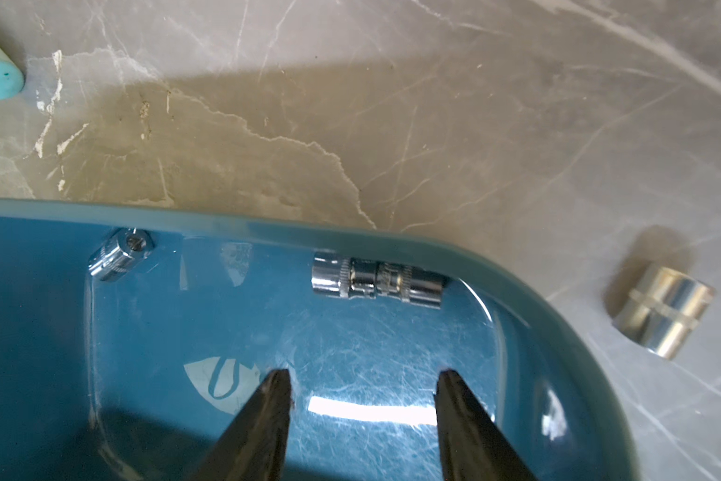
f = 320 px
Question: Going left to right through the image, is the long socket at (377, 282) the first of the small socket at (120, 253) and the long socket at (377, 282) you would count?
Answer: no

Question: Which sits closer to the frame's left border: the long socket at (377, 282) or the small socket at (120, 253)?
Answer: the small socket

